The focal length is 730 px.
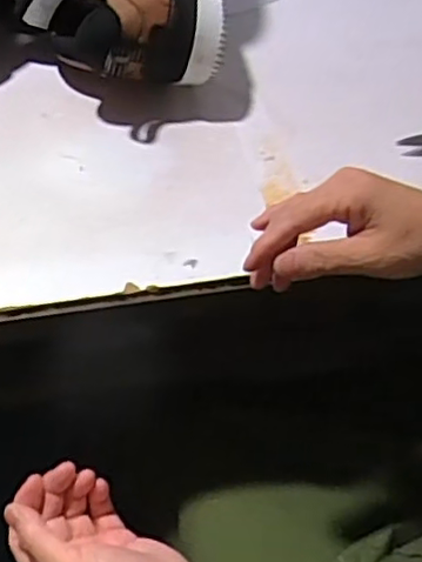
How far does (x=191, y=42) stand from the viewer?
0.573 meters

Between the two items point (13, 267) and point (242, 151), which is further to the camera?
point (242, 151)

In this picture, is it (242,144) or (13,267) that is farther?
(242,144)

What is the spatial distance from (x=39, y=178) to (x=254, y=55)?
24.7 cm

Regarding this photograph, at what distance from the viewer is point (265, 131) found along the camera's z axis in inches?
24.48

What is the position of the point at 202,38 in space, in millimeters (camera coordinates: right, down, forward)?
(-7, -193, 572)

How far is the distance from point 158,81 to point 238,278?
19.6 centimetres

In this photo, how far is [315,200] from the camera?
17.05 inches

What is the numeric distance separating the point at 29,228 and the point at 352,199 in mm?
239

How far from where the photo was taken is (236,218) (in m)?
0.557

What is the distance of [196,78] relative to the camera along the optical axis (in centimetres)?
59.9

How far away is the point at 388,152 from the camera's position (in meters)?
0.614

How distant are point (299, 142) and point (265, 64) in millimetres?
106

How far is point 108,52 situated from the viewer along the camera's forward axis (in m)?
0.555

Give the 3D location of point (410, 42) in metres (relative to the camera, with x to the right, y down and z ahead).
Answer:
(0.189, -0.229, 0.711)

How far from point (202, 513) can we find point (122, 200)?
0.894 ft

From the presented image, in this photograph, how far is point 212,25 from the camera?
56.7 cm

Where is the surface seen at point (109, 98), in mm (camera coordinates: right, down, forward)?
(-89, -161, 626)

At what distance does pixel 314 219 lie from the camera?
1.413ft

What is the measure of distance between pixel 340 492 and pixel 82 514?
0.274m
